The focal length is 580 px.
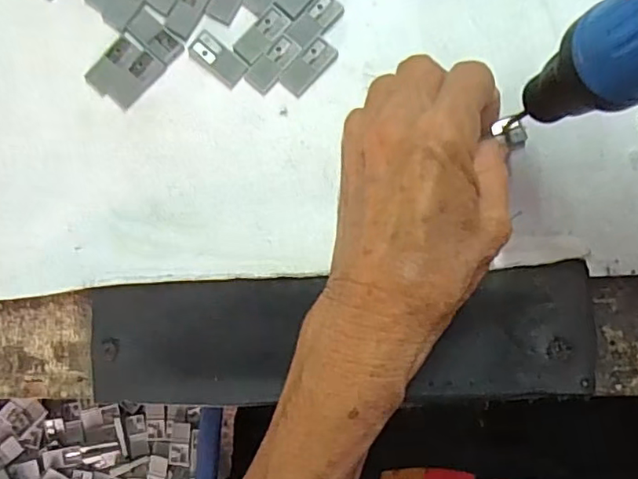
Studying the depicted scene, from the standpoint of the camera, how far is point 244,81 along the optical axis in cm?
27.2

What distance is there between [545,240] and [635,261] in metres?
0.04

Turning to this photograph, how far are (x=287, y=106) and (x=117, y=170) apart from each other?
85 mm

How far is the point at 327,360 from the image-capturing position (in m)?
0.21

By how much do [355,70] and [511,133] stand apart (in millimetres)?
77

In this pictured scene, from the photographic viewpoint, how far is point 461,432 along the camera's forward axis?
1.152 ft

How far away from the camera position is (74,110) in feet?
0.89

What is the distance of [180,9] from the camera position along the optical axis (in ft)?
0.90

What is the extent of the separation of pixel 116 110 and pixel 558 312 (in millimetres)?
218

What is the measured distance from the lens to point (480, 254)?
0.21m

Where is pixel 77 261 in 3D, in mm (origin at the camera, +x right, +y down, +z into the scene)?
(-108, 10, 253)

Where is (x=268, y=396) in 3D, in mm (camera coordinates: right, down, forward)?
(-21, 65, 236)

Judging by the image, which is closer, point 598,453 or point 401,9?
point 401,9

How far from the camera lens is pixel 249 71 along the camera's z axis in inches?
10.70

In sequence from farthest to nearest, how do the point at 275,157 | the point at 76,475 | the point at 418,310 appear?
1. the point at 76,475
2. the point at 275,157
3. the point at 418,310

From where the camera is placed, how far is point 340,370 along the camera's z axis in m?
0.20

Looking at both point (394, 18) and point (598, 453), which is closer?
point (394, 18)

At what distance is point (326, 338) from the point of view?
0.697ft

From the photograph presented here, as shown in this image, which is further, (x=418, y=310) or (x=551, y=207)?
(x=551, y=207)

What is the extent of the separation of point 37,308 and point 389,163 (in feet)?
0.56

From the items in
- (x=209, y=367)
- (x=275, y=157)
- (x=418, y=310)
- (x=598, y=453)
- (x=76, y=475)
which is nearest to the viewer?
(x=418, y=310)

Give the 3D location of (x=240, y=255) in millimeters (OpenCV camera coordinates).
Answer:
(-34, 7, 251)

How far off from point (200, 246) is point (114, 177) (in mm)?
54
